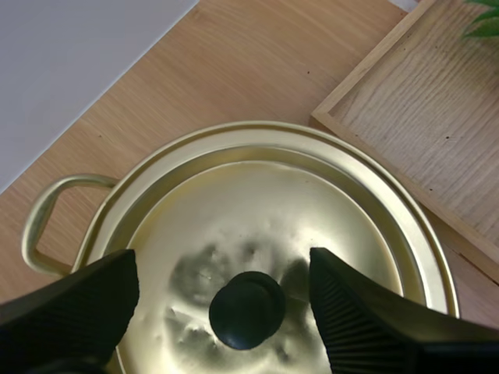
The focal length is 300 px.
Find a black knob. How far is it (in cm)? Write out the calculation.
Pixel: (247, 309)
Edge pixels: (225, 285), (270, 336)
Size in the image = sqrt((270 - 225)**2 + (336 - 285)**2) = 68 px
True size ~ 2.4 cm
Depth = focal length * true size / size in the image = 300 * 2.4 / 68 = 10.6 cm
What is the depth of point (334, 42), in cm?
23.6
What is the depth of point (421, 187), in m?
0.20
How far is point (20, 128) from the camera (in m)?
0.25
